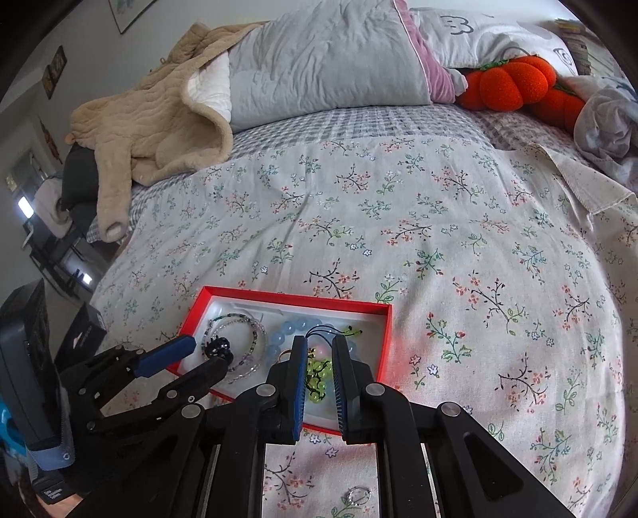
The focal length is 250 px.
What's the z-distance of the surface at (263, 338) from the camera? 0.198 m
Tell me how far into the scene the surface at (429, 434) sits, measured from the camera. 0.063 m
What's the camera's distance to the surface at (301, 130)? 0.483 m
